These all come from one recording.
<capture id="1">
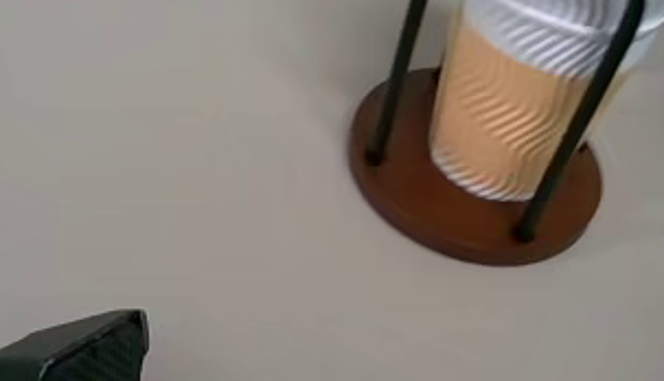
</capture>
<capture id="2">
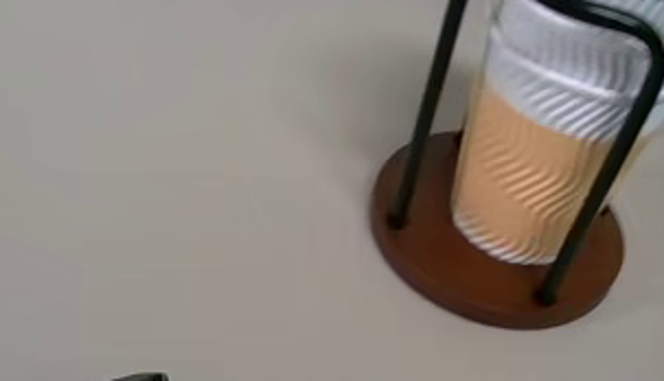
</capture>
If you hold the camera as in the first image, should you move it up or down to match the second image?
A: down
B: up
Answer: B
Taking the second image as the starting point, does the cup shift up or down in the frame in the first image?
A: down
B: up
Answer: B
